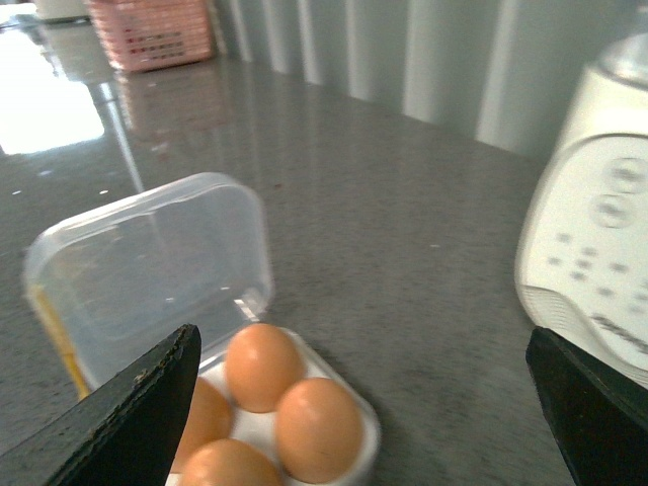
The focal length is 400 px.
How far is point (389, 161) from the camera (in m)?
0.52
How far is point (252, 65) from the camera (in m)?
1.03
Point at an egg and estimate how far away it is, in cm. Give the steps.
Pixel: (318, 425)
Edges: (274, 430), (362, 430)
Apparent size = 362 - 274 = 88 px
Actual size: about 4.0 cm
Depth = focal length * actual size / apparent size = 400 * 4.0 / 88 = 18.2 cm
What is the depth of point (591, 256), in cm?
20.6
